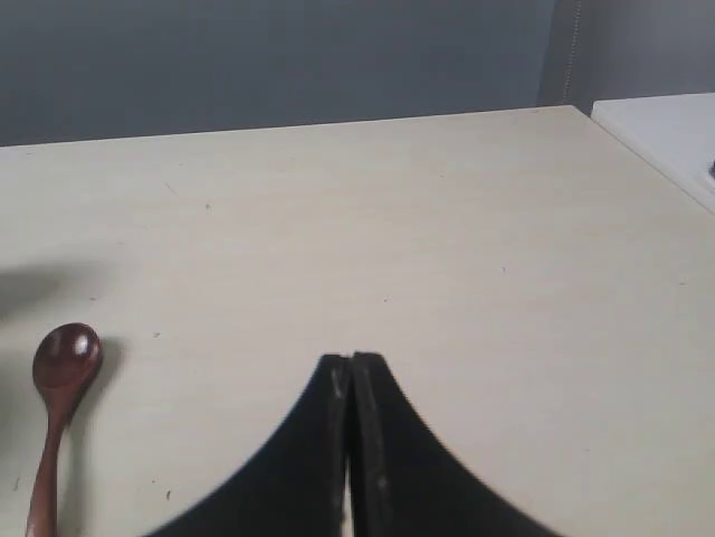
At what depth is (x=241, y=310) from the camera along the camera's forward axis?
0.398 m

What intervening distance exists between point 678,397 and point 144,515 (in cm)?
30.0

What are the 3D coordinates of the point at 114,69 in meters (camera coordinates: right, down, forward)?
(-0.354, -0.258, 0.815)

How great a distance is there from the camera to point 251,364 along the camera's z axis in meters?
0.355

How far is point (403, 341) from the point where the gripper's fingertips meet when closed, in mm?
252

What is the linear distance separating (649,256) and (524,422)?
20.3 centimetres

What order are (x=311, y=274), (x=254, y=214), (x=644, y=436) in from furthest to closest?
(x=254, y=214)
(x=311, y=274)
(x=644, y=436)

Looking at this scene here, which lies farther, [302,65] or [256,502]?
[302,65]

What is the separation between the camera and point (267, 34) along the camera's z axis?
826mm

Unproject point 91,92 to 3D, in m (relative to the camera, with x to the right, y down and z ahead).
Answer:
(-0.395, -0.228, 0.828)

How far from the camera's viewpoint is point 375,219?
19.34 inches

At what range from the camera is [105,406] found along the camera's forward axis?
0.332m

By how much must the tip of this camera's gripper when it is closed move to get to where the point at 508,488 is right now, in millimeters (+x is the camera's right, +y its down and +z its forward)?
(78, 91, 162)

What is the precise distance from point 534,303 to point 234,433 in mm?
222

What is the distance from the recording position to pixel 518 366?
13.67 inches

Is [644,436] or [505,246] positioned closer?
[644,436]

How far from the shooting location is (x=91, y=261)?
453mm

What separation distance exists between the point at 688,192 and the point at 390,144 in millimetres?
295

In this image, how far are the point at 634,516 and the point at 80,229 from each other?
463 millimetres

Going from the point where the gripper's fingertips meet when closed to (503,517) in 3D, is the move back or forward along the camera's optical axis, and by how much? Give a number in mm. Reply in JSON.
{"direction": "back", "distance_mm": 57}

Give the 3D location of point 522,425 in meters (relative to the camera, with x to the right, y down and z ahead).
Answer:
(0.094, 0.101, 0.312)

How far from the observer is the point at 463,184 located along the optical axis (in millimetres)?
539

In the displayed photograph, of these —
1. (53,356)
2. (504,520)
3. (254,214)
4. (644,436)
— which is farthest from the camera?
(254,214)

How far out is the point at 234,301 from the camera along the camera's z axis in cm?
40.7

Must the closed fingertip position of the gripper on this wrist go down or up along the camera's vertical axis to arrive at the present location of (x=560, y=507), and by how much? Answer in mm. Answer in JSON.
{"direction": "down", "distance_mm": 96}

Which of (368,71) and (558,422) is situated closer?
(558,422)

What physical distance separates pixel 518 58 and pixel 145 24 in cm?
58.8
